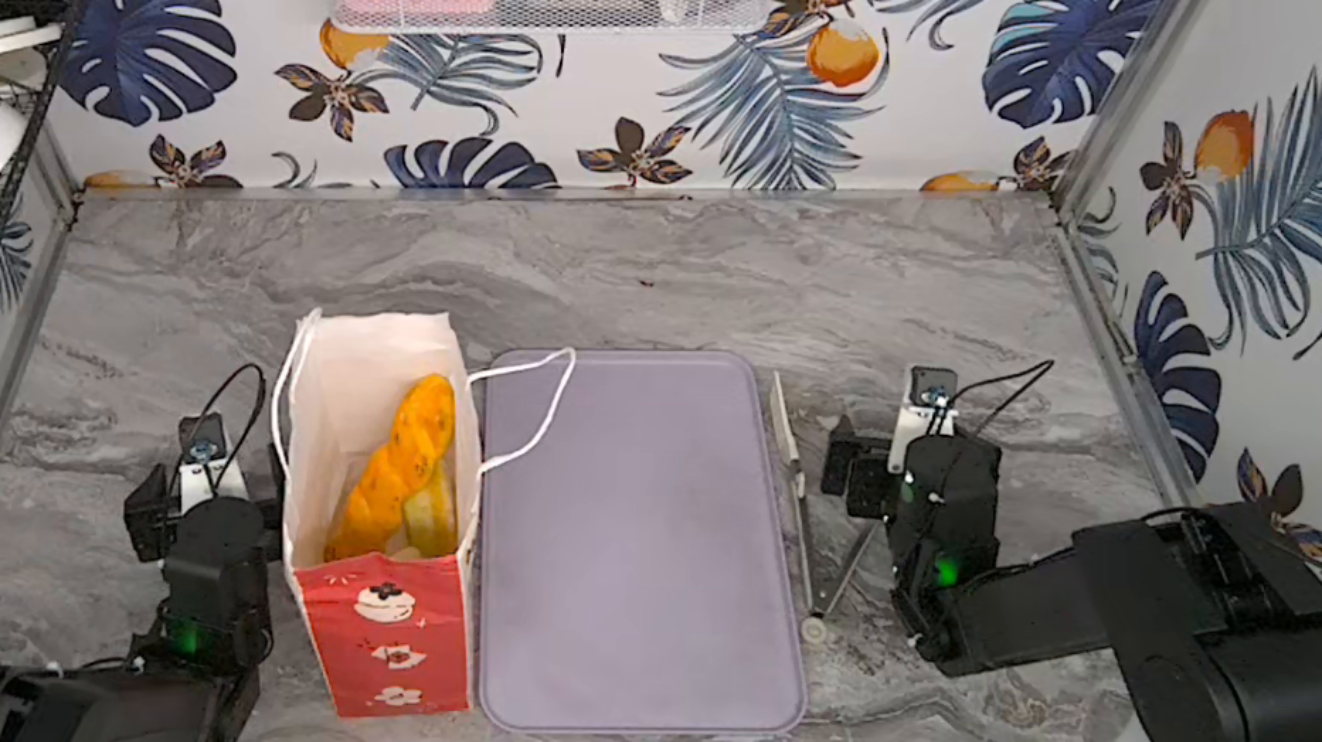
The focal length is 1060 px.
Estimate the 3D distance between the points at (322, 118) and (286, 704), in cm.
62.8
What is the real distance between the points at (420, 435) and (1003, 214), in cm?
76.5
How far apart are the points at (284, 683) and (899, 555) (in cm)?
50.5
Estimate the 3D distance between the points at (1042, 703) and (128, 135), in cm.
107.2
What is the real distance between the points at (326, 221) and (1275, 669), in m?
0.959
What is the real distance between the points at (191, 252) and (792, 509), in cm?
69.7
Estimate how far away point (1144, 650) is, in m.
0.512
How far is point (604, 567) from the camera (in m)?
0.943
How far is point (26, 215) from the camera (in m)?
1.208
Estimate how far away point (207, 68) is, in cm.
113.7
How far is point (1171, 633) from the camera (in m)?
0.494
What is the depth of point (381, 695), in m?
0.808
